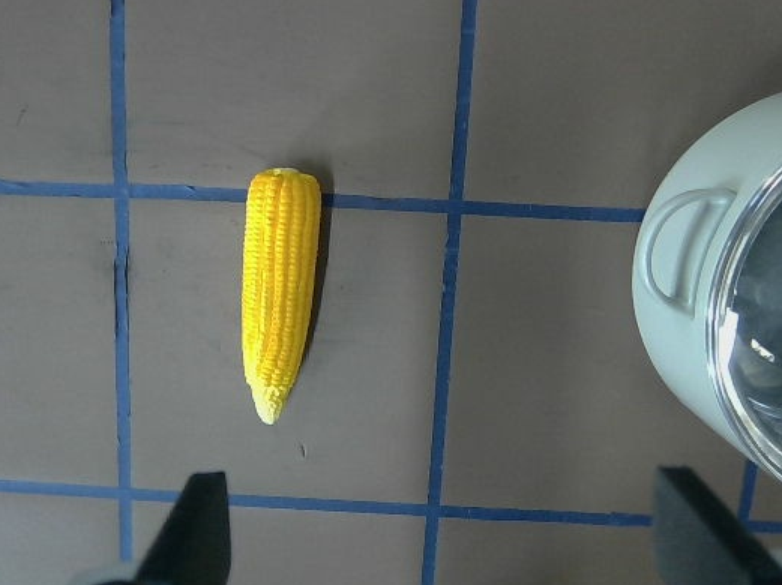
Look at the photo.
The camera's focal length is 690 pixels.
Aiming the tool tip at the pot at (778, 240) without moving forward requires 25 cm right and 2 cm up.
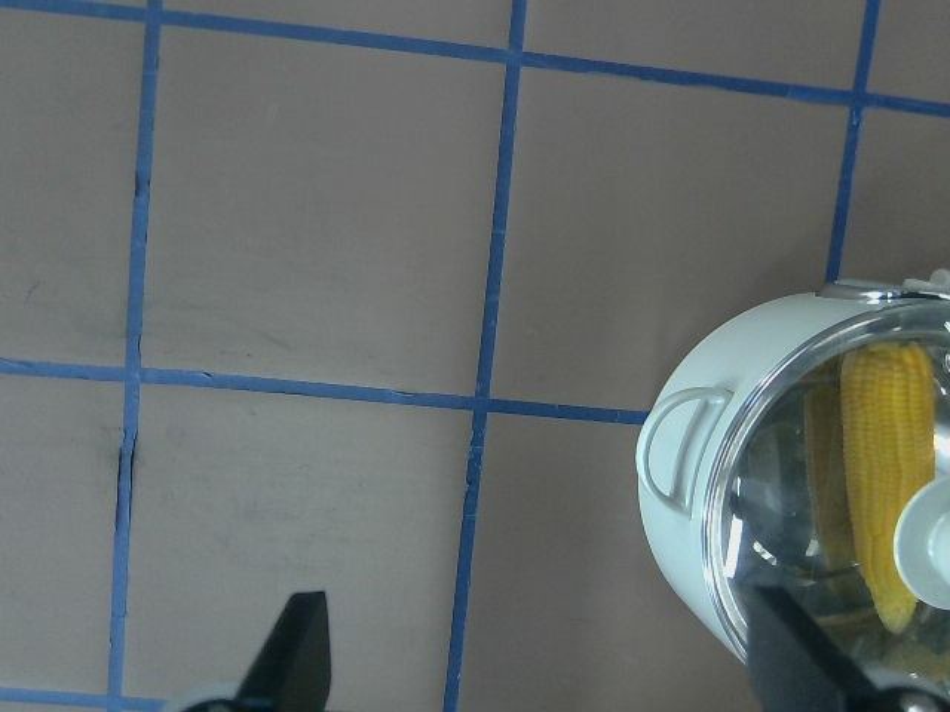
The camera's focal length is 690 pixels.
Aiming the tool tip at the corn at (885, 377) without moving forward requires 23 cm right and 2 cm up.
